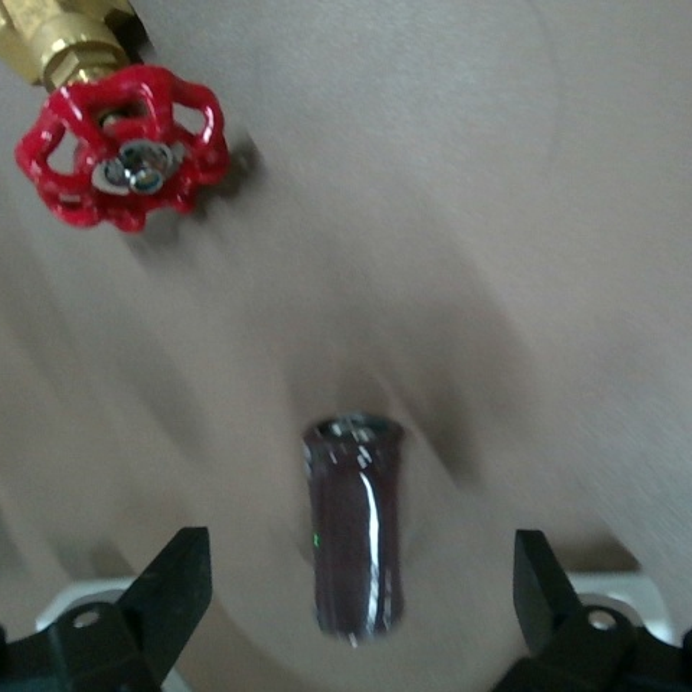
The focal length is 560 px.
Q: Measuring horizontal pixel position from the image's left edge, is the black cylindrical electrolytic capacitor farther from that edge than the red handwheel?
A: Yes.
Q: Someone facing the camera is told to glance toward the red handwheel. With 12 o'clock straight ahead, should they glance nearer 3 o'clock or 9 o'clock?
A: 3 o'clock.
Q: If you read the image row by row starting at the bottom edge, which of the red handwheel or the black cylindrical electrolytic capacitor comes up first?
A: The black cylindrical electrolytic capacitor.
